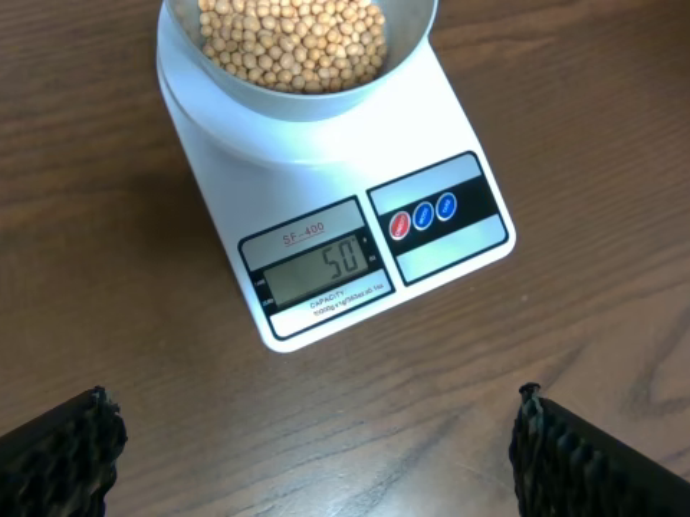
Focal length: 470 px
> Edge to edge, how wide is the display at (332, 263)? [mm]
21 millimetres.
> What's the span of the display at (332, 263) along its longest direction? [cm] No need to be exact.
5 centimetres.
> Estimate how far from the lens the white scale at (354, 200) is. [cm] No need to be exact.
25 centimetres.
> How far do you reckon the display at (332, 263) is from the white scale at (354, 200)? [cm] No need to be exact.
4 centimetres.
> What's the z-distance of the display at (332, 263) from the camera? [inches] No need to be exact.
10 inches.
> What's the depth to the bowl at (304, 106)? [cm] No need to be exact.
20 centimetres.
